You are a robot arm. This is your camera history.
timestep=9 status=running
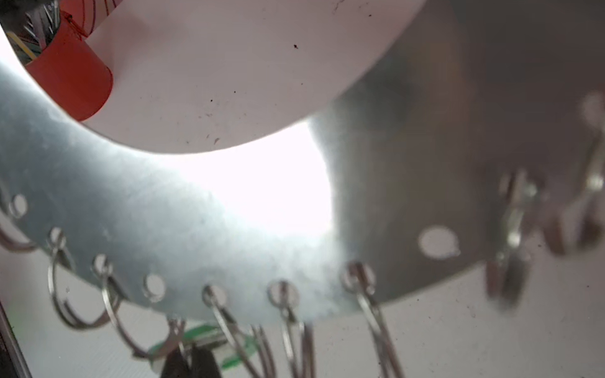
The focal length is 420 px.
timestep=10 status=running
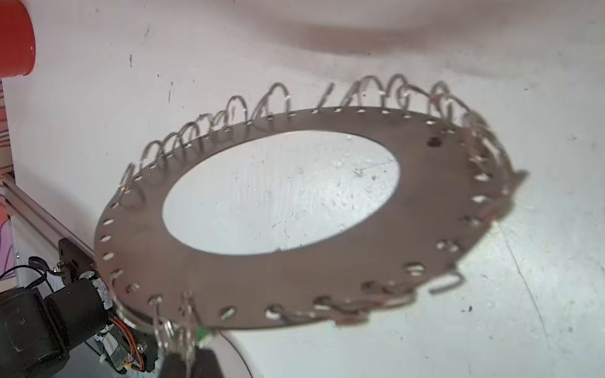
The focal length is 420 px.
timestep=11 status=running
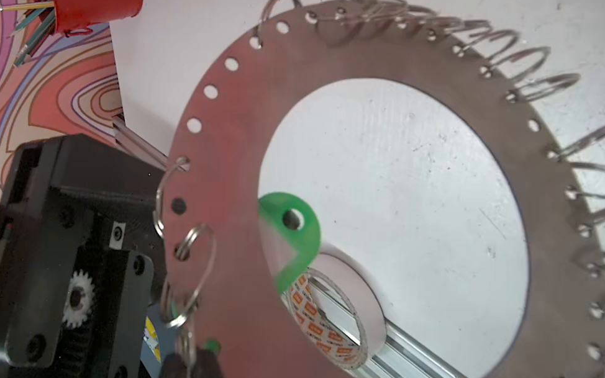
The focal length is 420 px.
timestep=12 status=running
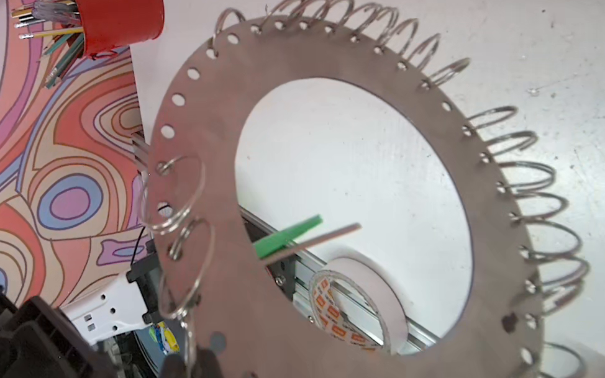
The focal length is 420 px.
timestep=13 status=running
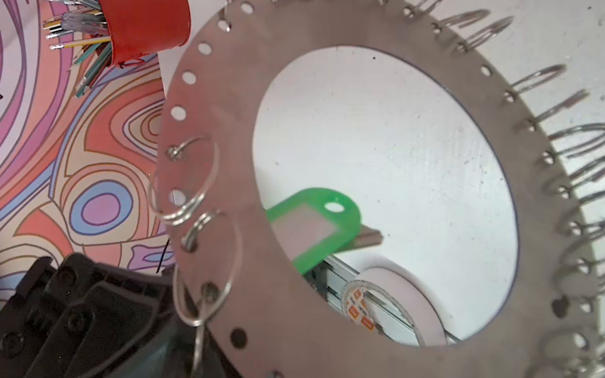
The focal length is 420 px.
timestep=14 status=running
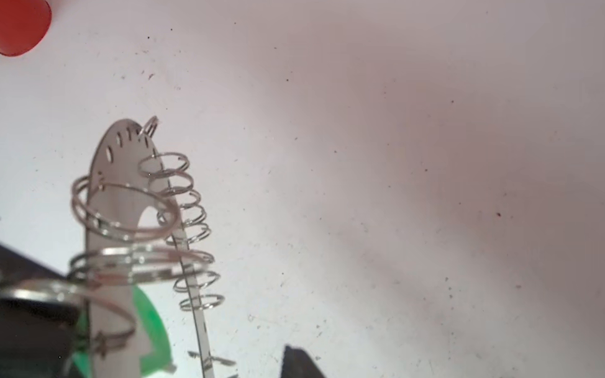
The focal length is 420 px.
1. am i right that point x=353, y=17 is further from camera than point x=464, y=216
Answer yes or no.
yes
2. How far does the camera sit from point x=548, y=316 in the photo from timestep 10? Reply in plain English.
It's 23.4cm away.
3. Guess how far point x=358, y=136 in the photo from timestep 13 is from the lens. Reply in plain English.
39.1cm, roughly.
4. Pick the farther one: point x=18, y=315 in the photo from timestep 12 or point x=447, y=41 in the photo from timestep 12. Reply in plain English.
I think point x=447, y=41 in the photo from timestep 12.
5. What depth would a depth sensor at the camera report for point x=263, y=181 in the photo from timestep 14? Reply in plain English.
It's roughly 38.7cm from the lens.
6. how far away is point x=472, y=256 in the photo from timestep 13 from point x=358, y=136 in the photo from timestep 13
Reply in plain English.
Best guess: 11.7cm.
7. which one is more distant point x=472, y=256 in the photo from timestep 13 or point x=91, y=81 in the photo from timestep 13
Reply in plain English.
Point x=91, y=81 in the photo from timestep 13 is more distant.
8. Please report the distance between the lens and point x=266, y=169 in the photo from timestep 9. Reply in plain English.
Close to 6.5cm.
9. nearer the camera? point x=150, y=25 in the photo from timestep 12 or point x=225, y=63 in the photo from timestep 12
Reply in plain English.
Point x=225, y=63 in the photo from timestep 12 sits closer.
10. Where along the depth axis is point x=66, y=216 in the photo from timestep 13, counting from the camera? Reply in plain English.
It's roughly 66.1cm from the lens.
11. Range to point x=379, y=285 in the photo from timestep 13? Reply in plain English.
It's about 41.0cm away.
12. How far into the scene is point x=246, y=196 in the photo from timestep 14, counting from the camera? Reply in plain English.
Estimated at 38.3cm.
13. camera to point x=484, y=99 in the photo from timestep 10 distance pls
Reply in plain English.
Point x=484, y=99 in the photo from timestep 10 sits about 21.6cm away.
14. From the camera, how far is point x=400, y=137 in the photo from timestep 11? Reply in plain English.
That's 31.0cm.
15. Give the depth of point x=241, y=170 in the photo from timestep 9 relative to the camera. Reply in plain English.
Roughly 6.6cm from the viewpoint.
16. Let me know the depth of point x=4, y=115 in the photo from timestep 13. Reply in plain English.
Roughly 53.8cm from the viewpoint.
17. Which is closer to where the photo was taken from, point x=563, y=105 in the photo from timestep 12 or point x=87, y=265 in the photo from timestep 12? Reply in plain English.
Looks like point x=563, y=105 in the photo from timestep 12.
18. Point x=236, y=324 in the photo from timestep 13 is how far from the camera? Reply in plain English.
Approximately 10.0cm.
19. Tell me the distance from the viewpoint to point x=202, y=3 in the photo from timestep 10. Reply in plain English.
Estimated at 27.9cm.
